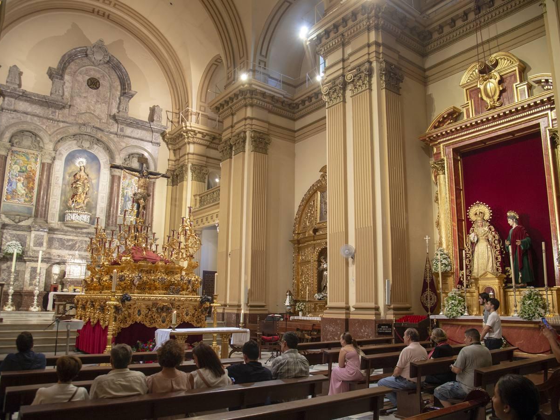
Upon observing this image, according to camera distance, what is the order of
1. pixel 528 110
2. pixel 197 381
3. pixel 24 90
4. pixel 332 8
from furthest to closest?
pixel 24 90, pixel 332 8, pixel 528 110, pixel 197 381

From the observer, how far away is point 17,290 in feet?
55.1

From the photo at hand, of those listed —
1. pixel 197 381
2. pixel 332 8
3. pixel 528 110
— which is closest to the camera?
pixel 197 381

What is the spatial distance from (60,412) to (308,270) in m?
12.5

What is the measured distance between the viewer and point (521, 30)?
33.8 feet

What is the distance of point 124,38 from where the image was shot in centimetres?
2112

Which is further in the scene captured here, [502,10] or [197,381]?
[502,10]

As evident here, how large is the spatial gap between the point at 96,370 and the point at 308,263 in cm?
1082

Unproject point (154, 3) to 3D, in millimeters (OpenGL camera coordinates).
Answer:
(-5424, 8919, -19345)

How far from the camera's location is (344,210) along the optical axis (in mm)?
11050

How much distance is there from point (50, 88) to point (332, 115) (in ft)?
44.8

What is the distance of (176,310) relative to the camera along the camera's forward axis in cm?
963

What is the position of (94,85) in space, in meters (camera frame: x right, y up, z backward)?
(-8.46, 5.69, -20.39)

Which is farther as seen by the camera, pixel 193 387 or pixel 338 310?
pixel 338 310

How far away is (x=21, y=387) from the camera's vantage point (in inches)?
148

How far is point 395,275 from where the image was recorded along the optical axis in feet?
33.3

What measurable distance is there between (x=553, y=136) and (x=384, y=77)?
13.1 ft

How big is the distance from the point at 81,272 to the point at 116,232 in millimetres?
2526

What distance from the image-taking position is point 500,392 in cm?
224

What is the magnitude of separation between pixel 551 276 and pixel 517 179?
2.28m

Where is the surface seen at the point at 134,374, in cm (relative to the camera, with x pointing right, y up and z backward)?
(-115, -129, -352)

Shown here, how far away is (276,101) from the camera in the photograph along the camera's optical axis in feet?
53.4

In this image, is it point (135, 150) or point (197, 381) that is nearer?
point (197, 381)
